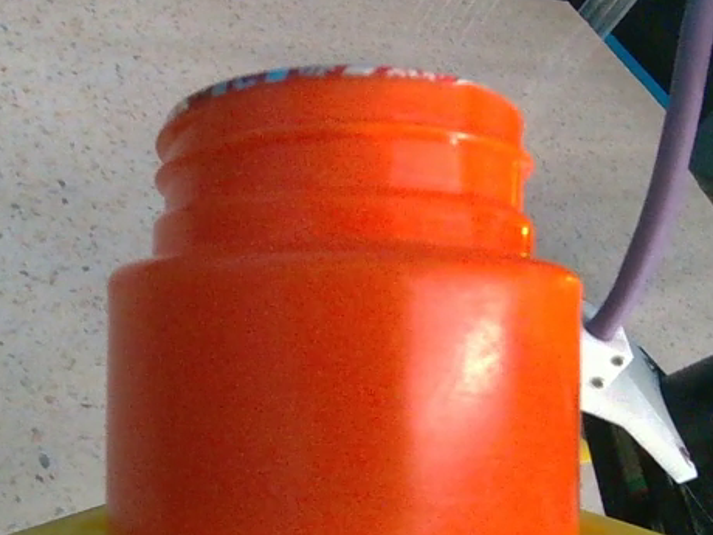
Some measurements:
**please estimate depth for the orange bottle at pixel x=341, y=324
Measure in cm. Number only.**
4.9

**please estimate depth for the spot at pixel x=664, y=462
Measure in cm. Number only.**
19.0

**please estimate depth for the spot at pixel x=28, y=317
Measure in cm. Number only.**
24.7

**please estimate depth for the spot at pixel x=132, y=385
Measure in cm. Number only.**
5.5

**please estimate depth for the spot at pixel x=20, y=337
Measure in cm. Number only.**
24.1

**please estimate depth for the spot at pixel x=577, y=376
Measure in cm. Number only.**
6.1

